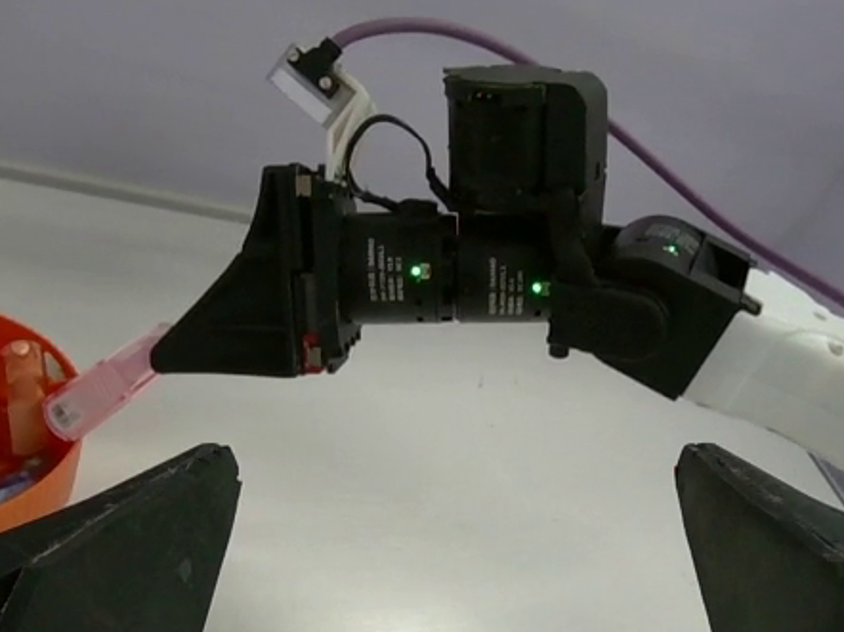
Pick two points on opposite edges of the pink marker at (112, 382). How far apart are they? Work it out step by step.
Actual size ≈ 2.3 cm
Edges: (99, 363), (126, 402)
Size in pixels = √((126 − 99)² + (402 − 363)²) = 47 px
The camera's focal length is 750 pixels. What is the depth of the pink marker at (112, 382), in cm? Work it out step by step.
Depth = focal length × actual size ÷ size in pixels = 750 × 2.3 ÷ 47 = 36.7 cm
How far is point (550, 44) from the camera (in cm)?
73.9
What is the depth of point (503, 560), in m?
0.588
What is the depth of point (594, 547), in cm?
64.4
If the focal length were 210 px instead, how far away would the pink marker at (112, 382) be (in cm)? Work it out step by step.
Depth = focal length × actual size ÷ size in pixels = 210 × 2.3 ÷ 47 = 10.3 cm
